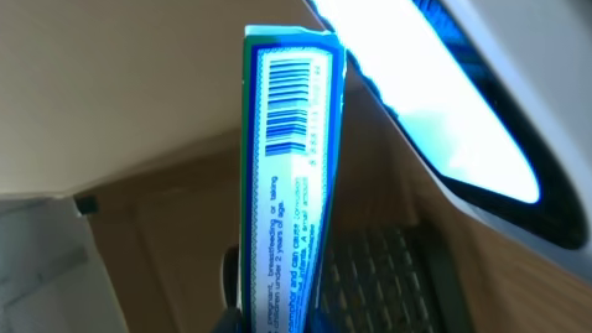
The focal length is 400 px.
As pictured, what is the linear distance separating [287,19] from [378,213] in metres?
0.57

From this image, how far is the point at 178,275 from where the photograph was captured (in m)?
0.95

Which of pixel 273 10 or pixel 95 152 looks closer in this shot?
pixel 273 10

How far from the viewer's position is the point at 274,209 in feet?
0.25

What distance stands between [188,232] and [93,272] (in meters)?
1.99

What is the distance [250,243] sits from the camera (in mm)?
76

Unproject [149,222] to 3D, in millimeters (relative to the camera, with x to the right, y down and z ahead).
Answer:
(-356, 135, 954)

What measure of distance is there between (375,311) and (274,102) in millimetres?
463

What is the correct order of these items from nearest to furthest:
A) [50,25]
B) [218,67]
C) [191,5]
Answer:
[50,25] < [191,5] < [218,67]

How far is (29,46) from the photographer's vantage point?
0.874ft

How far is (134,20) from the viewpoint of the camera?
27.8 cm

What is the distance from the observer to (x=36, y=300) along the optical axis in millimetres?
2229

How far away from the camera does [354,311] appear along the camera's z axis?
487 millimetres

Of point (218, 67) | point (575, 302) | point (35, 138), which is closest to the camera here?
point (575, 302)

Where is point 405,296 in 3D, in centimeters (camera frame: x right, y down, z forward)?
(13.1, 15.6, 48.4)

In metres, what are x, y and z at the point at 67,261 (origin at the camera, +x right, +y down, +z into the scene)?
(-1.472, 0.614, 2.490)

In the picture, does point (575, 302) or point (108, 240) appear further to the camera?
point (108, 240)

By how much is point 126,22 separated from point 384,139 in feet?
2.11

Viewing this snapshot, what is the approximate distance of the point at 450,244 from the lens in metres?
0.47

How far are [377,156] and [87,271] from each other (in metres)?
2.38

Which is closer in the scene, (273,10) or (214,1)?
(214,1)

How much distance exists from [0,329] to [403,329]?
232.4 centimetres

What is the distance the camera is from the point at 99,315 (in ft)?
8.15
